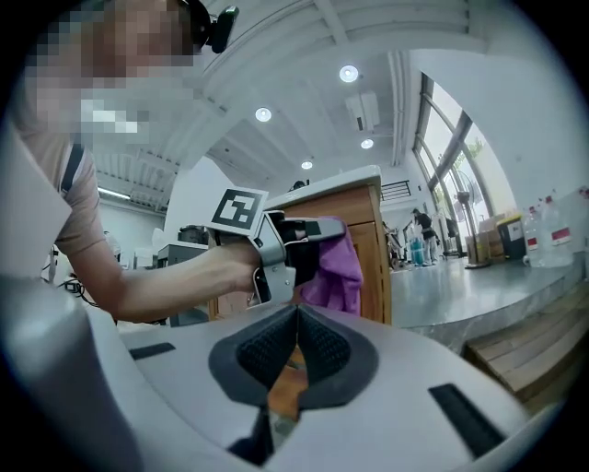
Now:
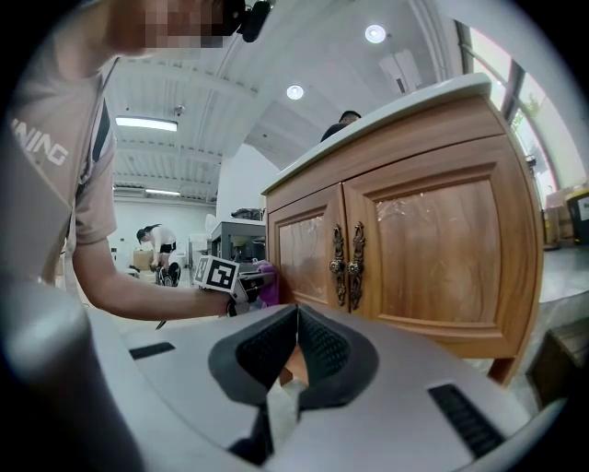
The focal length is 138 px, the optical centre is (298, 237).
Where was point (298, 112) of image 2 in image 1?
[263, 133]
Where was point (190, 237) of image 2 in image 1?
[136, 251]
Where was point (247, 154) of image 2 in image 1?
[205, 167]
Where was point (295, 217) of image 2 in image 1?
hidden
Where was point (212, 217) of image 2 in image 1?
[160, 231]
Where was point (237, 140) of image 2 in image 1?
[199, 153]
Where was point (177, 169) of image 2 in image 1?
[131, 171]
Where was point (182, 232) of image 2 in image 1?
[128, 243]
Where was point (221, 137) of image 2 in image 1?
[182, 147]
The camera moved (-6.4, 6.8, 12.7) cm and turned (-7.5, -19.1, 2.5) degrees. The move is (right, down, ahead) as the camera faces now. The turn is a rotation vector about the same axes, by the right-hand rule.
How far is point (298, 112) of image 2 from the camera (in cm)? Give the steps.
Same point in image 1: (263, 133)
Lens distortion: too large to triangulate
Depth by eye ≈ 467.0 cm
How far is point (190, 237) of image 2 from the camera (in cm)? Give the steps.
Same point in image 1: (136, 251)
Lens distortion: too large to triangulate
Depth by eye ≈ 157.3 cm
